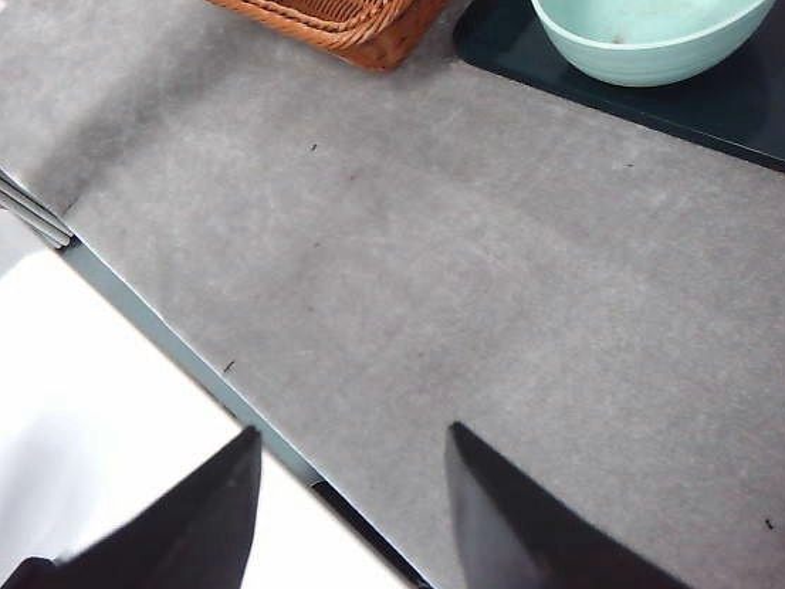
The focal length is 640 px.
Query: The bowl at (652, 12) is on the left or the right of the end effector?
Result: right
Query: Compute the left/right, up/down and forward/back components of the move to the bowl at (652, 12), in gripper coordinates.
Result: right 17.1 cm / up 8.8 cm / forward 29.4 cm
